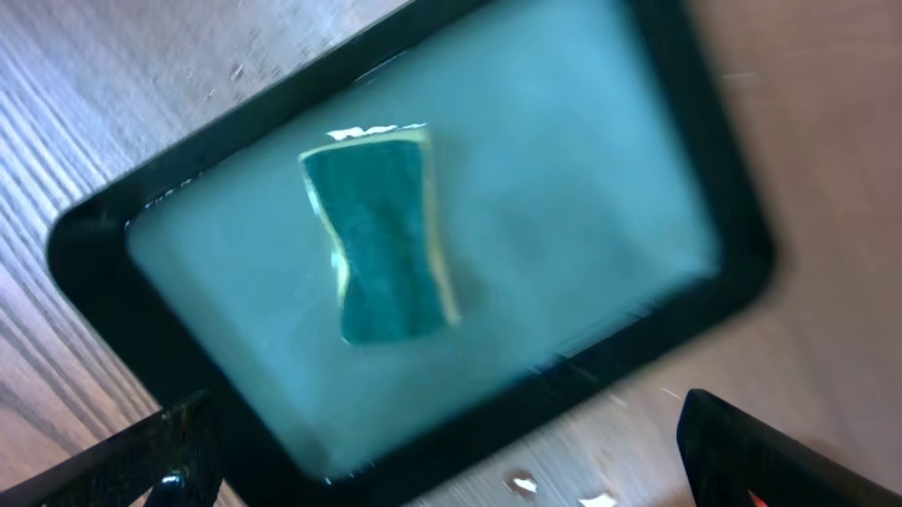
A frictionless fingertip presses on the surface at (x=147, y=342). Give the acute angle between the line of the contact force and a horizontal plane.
7°

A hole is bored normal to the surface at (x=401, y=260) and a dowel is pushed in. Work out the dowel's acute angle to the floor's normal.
3°

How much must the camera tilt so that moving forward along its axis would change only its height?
14°

